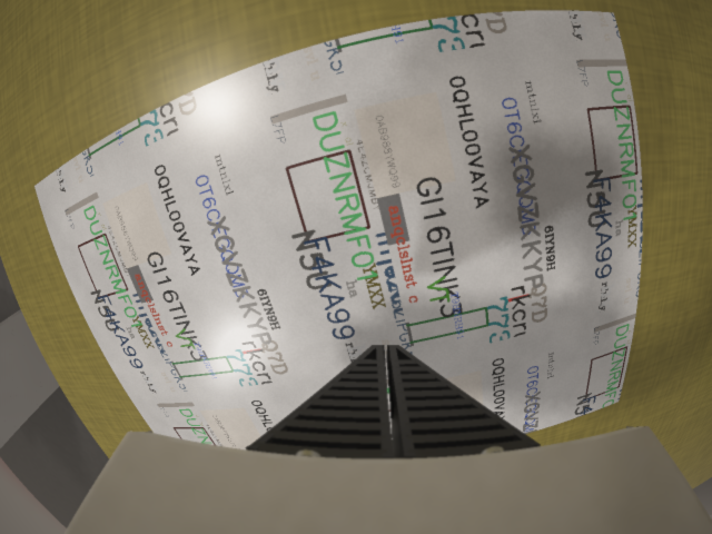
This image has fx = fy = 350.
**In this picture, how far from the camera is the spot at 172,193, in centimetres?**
13.2

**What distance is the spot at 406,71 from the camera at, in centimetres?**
11.2

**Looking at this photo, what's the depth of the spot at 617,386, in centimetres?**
15.8

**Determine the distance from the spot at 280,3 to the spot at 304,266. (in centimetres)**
10.5

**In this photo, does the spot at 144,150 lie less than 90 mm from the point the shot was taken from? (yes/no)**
no

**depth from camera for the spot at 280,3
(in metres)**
0.103

